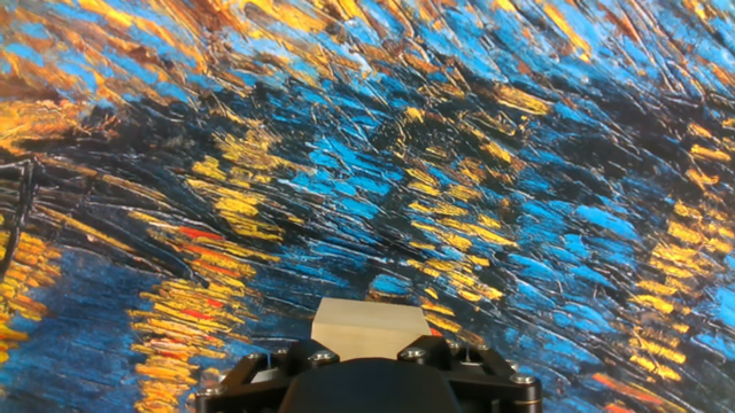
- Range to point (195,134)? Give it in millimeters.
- 318mm.
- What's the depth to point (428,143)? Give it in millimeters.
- 318mm.
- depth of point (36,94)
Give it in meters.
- 0.316m.
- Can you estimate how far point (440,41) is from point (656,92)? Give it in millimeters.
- 135mm.
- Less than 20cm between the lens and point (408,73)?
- No.
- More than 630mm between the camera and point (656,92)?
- No.
